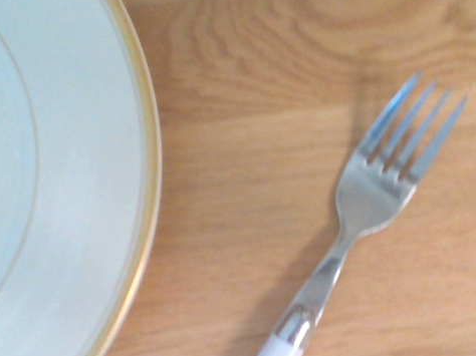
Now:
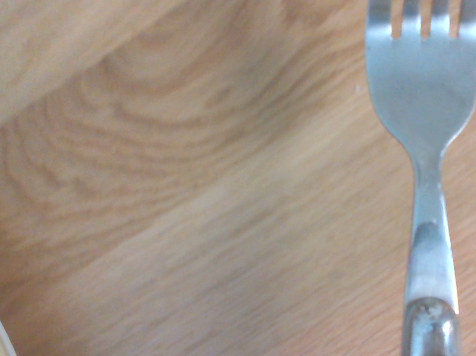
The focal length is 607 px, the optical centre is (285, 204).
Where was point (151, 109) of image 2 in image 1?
[319, 33]
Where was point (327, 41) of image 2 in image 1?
[462, 46]
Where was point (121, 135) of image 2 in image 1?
[289, 41]
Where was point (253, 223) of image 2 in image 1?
[351, 145]
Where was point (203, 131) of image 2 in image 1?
[347, 66]
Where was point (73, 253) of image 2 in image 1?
[219, 107]
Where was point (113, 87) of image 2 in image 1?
[300, 5]
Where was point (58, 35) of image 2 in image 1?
out of view
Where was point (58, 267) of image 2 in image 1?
[204, 111]
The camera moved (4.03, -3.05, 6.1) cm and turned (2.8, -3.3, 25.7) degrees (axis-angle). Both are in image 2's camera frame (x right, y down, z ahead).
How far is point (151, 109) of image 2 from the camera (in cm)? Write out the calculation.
Match in image 1: (319, 33)
Lens distortion: small
With the camera's turn undone = (319, 33) rotated by (-2.8, 3.3, -25.7) degrees = (282, 58)
Parallax in x = 282 − 151 = 131 px
Pixels from centre = 282 − 285 = -3 px
Depth = (focal length × move right − pixels from centre × move ahead) ÷ parallax = (607 × 4.03 − (-3) × 6.1) ÷ 131 = (2446.21 − (-18.3)) ÷ 131 = 2464.51 ÷ 131 = 18.8 cm
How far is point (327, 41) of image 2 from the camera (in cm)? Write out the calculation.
Match in image 1: (462, 46)
Lens distortion: small
With the camera's turn undone = (462, 46) rotated by (-2.8, 3.3, -25.7) degrees = (416, 6)
Parallax in x = 416 − 327 = 89 px
Pixels from centre = 416 − 285 = 131 px
Depth = (focal length × move right − pixels from centre × move ahead) ÷ parallax = (607 × 4.03 − 131 × 6.1) ÷ 89 = (2446.21 − 799.1) ÷ 89 = 1647.11 ÷ 89 = 18.5 cm
